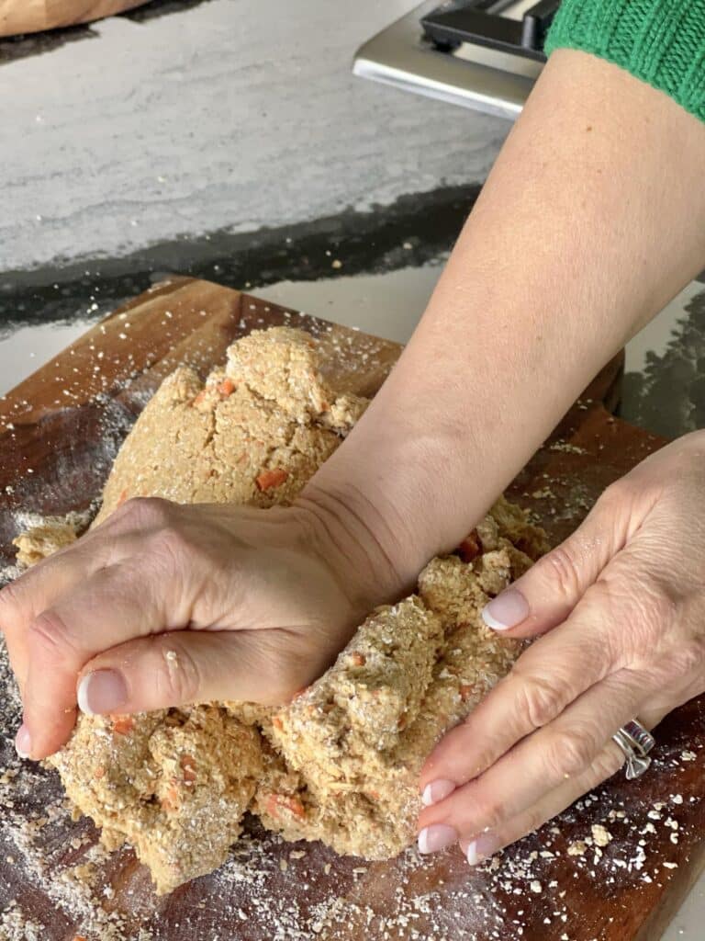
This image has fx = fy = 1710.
(1) depth of the spot at (196, 606)
(1) 105.7 cm
(2) 51.2 cm
Solution: 2
(2) What depth would a depth sensor at the camera report for the kneaded dough located at (352, 704)?
(1) 33.5 cm
(2) 52.5 cm
(3) 82.1 cm
(4) 21.4 cm
Solution: 2
(3) How far apart, point to point, are the kneaded dough located at (352, 704) and the silver ring located at (634, 747)?
(1) 10.0 cm
(2) 44.1 cm
(3) 21.0 cm
(4) 92.5 cm
Solution: 1
(4) What's the z-distance of the spot at (516, 251) from the camera?
(1) 34.1 cm
(2) 56.9 cm
Solution: 2
(5) Give the depth of the spot at (652, 591) relative to the camera.
(1) 155.5 cm
(2) 92.4 cm
(3) 261.5 cm
(4) 55.0 cm
Solution: 4
(6) Now find how far the spot at (573, 198) is from the spot at (196, 606).
(1) 29.2 cm
(2) 11.4 cm
(3) 46.6 cm
(4) 18.3 cm
Solution: 4
